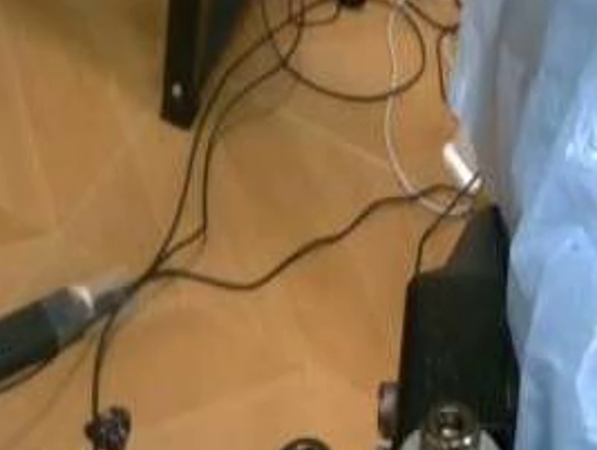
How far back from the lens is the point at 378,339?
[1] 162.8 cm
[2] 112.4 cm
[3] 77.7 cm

2

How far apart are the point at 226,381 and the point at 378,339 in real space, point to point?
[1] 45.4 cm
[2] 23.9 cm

2

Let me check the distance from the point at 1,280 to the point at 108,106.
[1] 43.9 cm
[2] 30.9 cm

2

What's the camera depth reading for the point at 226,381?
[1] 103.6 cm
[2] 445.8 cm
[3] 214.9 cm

1

